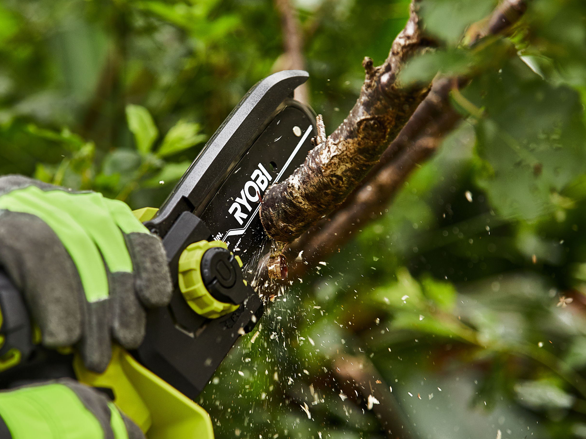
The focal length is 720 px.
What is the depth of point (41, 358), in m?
0.346
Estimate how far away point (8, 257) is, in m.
0.331
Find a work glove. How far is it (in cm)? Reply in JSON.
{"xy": [44, 263], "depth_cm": 33.7}
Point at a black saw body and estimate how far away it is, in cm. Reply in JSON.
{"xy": [180, 228], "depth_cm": 40.5}
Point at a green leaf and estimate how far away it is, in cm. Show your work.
Position in the image: (528, 139)
Edges: (518, 60), (537, 215)
Size in the image = √((537 - 518)² + (215 - 60)²) = 156 px
Actual size ≈ 6.8 cm
Depth = focal length · actual size / size in the image = 720 · 6.8 / 156 = 31.4 cm
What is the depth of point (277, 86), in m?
0.455
